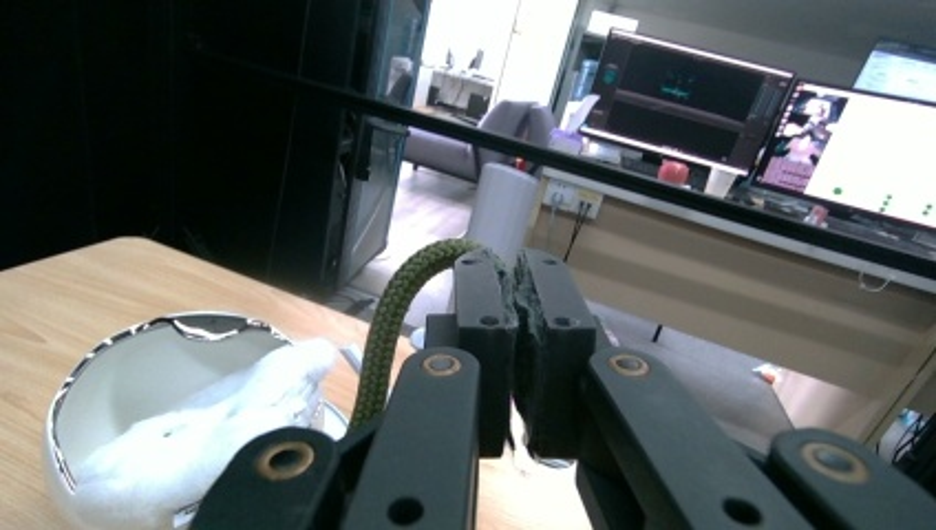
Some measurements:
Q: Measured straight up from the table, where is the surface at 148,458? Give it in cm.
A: It's 11.2cm up.
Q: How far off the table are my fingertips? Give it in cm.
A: The tips are 24.6cm up.
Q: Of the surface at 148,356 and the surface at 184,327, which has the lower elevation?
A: It's the surface at 148,356.
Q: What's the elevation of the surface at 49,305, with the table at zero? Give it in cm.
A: Its height is 0.0cm.
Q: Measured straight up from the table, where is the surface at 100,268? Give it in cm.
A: Its height is 0.0cm.
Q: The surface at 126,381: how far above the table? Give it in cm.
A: It's 7.9cm up.
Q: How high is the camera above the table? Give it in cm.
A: The camera is at 29.3cm.
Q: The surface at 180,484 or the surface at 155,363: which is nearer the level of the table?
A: The surface at 155,363 is lower.
